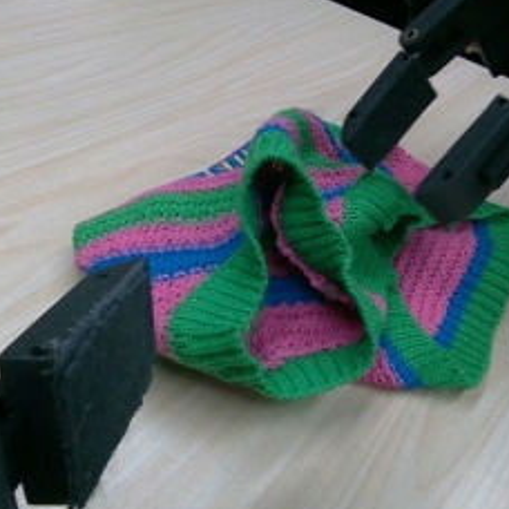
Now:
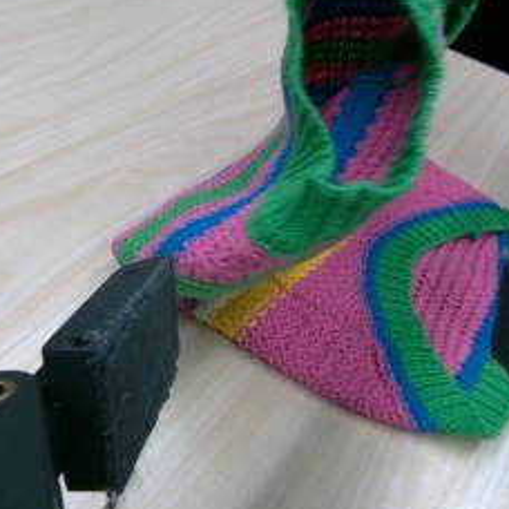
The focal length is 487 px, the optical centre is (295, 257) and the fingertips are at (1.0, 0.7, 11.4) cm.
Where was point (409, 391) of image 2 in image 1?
[394, 353]
